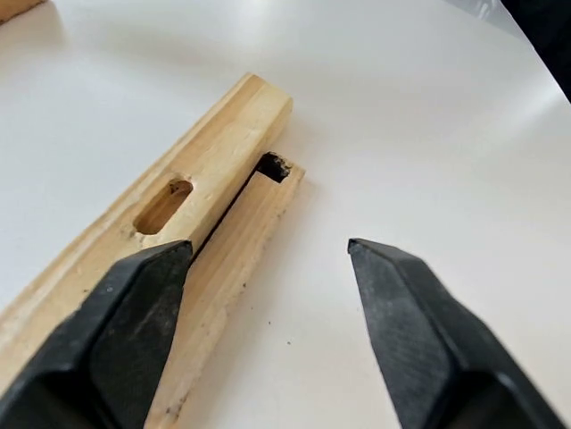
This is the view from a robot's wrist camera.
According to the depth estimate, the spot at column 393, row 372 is 6.8 centimetres from the camera.
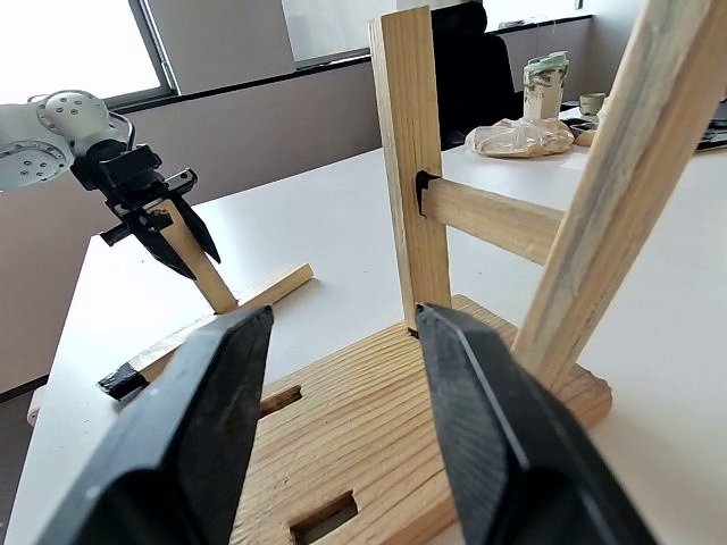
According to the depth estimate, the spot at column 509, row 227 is 18.2 centimetres from the camera.
